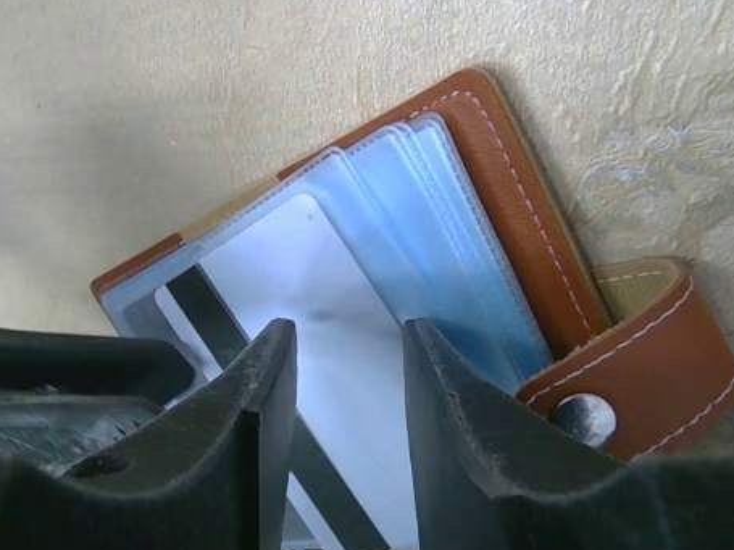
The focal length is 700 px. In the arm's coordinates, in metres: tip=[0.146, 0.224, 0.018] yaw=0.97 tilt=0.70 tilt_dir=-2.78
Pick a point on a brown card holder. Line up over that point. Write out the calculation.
Brown card holder: pixel (623, 315)
Spot straight below the gripper: (363, 322)
Offset right in the image ≈ 0.051 m
Offset up in the image ≈ 0.019 m
Image right, in the arm's axes = (cos(yaw), sin(yaw)) = (cos(0.97), sin(0.97)) = (0.565, 0.825)
Image up, in the arm's axes = (-sin(yaw), cos(yaw)) = (-0.825, 0.565)
Move = offset right × image right + offset up × image up = 0.051 × (0.565, 0.825) + 0.019 × (-0.825, 0.565) = (0.013, 0.053) m
Goal = tip + move = (0.146, 0.224) + (0.013, 0.053) = (0.159, 0.277) m
Length of the move = √(0.013² + 0.053²) = 0.055 m
Lined up already (within 0.02 m)? 0.055 ≥ 0.02, so no
